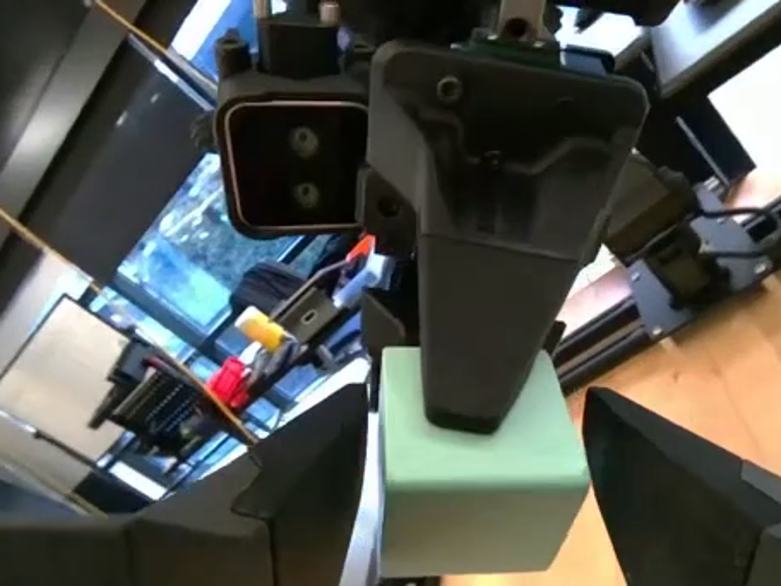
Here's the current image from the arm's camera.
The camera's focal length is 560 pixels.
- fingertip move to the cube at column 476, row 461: left: 0.2 centimetres, down: 0.1 centimetres, back: 1.6 centimetres
